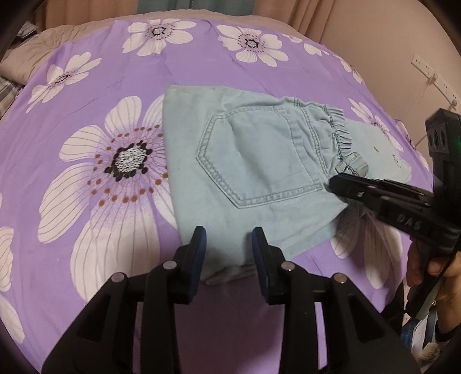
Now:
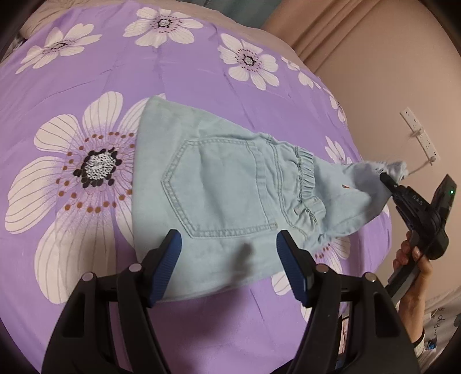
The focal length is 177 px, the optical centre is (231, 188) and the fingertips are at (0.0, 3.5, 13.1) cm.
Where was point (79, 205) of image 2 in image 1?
[114, 198]
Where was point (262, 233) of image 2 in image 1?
[310, 193]
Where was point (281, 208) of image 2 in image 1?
[323, 168]
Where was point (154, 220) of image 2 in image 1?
[196, 197]
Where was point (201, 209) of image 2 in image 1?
[243, 178]
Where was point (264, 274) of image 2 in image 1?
[322, 237]
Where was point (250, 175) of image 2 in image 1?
[285, 137]
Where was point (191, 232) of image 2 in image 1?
[237, 202]
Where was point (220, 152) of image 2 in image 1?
[250, 119]
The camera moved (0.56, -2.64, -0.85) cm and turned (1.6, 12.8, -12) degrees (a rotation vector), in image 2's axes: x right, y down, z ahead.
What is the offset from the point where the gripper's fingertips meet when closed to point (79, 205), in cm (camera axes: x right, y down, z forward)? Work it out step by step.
Same point in image 1: (114, 198)
Lens distortion: too large to triangulate
Depth ≈ 11.1 cm
Right of the camera ≈ -13.1 cm
Down from the camera ≈ 1.5 cm
Offset = (right, down, depth) - fingertips = (-13.1, 1.5, 11.1) - (0.0, 3.5, 13.1) = (-13.1, -2.0, -2.0) cm
Between the fingers? no
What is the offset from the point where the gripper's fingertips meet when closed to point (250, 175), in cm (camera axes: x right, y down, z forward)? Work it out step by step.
Same point in image 1: (285, 137)
Lens distortion: too large to triangulate
Depth ≈ 18.5 cm
Right of the camera = (x - centre x) × depth / focal length = (250 - 231) × 18.5 / 177 = 2.0 cm
Down from the camera = (y - centre y) × depth / focal length = (175 - 188) × 18.5 / 177 = -1.4 cm
Offset = (right, down, depth) - fingertips = (2.0, -1.4, 18.5) - (0.0, 3.5, 13.1) = (2.0, -4.9, 5.4) cm
Between the fingers? no
